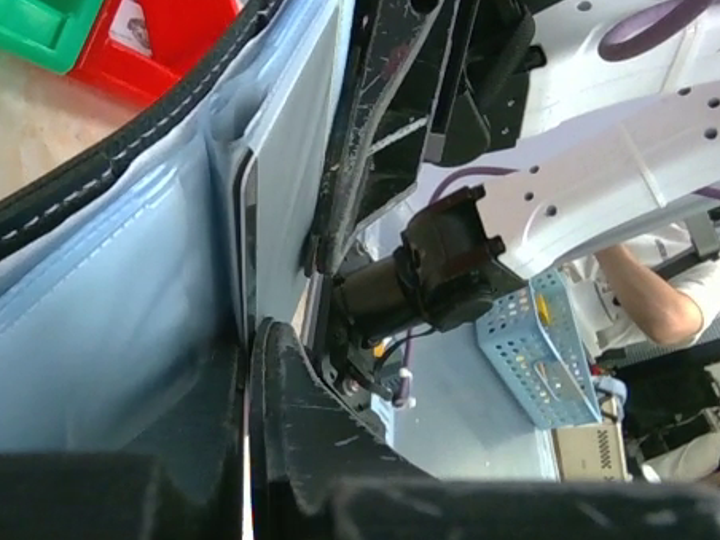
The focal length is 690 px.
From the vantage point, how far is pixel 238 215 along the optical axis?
4.69 inches

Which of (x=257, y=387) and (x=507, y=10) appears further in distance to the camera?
(x=507, y=10)

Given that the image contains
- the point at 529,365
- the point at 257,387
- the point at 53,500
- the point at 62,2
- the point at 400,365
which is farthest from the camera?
the point at 529,365

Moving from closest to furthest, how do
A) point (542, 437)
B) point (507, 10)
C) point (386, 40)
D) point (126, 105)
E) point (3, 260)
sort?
point (3, 260)
point (386, 40)
point (507, 10)
point (126, 105)
point (542, 437)

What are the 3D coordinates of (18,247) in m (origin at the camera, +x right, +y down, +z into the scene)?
(-0.048, -0.003, 0.090)

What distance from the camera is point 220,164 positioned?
0.375 feet

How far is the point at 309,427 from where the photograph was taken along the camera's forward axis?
0.295ft

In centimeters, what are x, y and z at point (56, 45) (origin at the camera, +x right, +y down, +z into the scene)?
(-15.3, -11.4, 32.7)

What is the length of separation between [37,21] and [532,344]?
0.724 metres

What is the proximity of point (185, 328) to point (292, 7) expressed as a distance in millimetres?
63

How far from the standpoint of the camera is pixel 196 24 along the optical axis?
45.4 cm

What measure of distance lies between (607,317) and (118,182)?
5.166 ft

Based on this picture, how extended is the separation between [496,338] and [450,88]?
701 millimetres

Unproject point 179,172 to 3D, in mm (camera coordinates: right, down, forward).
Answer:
(-29, -16, 108)

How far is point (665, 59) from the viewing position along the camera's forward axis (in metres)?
0.362

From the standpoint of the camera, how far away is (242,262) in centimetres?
12.5

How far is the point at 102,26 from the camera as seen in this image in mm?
343

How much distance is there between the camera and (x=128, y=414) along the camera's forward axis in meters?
0.111

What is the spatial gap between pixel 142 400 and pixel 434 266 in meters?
0.423

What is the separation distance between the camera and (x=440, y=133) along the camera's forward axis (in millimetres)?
245

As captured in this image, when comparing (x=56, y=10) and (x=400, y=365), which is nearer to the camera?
(x=56, y=10)

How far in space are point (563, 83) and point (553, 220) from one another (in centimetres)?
15.1

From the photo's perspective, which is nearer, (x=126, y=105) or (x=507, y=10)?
(x=507, y=10)
